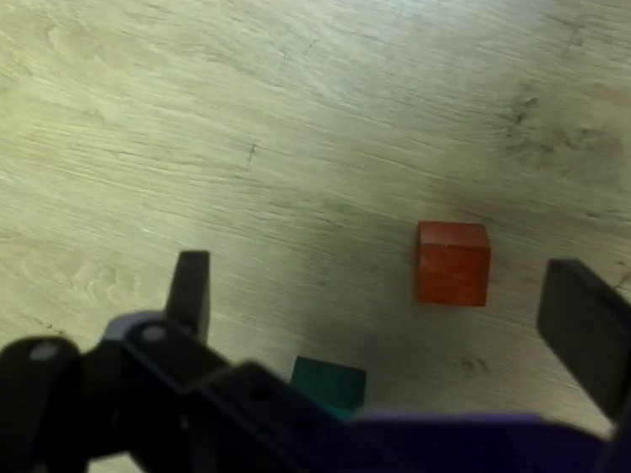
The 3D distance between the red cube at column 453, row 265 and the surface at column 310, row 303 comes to 10.7 centimeters.
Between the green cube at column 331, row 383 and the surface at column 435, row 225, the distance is 12.5 centimeters.
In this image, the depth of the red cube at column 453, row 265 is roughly 36.4 centimeters.
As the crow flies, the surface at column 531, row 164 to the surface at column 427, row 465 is 32.1 centimeters.
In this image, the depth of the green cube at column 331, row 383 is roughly 42.1 centimeters.
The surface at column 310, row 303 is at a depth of 42.8 centimeters.
